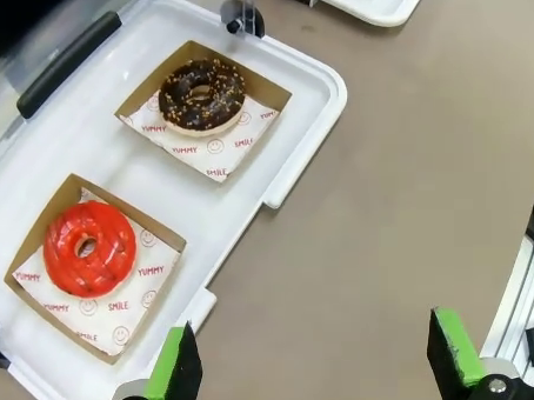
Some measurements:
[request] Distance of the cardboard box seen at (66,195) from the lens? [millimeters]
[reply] 375 millimeters.
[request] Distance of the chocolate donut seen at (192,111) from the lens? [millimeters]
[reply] 416 millimeters.
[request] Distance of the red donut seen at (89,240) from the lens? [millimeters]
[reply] 363 millimeters.
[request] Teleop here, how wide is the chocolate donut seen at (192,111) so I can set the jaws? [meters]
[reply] 0.090 meters.
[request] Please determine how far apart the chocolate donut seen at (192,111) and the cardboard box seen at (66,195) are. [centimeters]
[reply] 15.3 centimeters.
